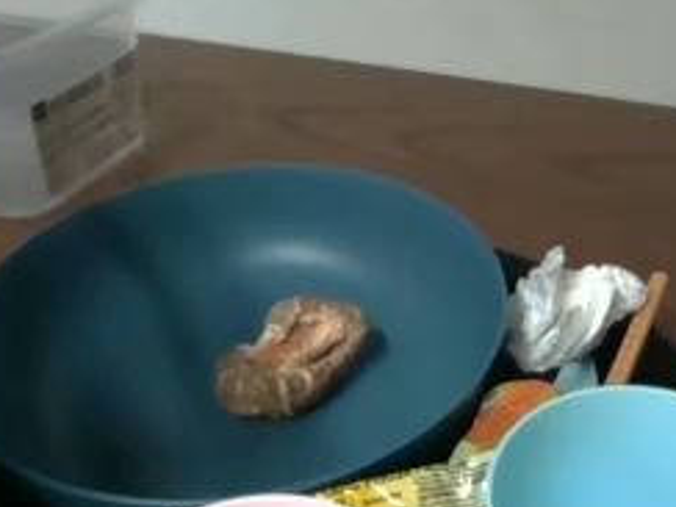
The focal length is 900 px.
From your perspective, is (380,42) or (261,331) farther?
(380,42)

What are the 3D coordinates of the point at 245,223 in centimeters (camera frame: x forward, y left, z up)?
(42.7, 4.2, 1.5)

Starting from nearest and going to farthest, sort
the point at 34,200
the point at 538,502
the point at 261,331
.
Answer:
1. the point at 538,502
2. the point at 261,331
3. the point at 34,200

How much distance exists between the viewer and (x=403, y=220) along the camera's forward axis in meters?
0.399

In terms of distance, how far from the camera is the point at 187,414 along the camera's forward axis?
0.357 m

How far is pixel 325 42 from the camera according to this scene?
0.685 m

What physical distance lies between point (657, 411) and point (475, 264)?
0.443 feet

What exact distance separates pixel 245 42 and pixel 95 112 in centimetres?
23.0

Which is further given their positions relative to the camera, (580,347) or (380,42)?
(380,42)

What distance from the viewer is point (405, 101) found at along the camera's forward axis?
2.031 feet

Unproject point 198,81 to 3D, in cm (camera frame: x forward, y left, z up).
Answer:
(66.3, 10.0, 12.5)

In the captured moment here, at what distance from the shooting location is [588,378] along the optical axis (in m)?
0.321

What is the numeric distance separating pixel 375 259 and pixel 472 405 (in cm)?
13.0

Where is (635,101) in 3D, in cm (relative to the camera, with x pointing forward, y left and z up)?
(59.8, -20.5, 10.5)

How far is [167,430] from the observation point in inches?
13.82

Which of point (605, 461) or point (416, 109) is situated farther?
point (416, 109)

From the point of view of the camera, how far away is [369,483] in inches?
10.44

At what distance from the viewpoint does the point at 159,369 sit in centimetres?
37.9

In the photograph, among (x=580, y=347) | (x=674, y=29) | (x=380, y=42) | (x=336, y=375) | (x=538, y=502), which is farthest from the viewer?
(x=380, y=42)

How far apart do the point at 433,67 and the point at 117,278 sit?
333 millimetres

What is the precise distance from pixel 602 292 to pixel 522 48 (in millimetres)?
325

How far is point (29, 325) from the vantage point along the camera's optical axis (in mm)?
372

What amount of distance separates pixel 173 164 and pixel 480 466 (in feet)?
1.107
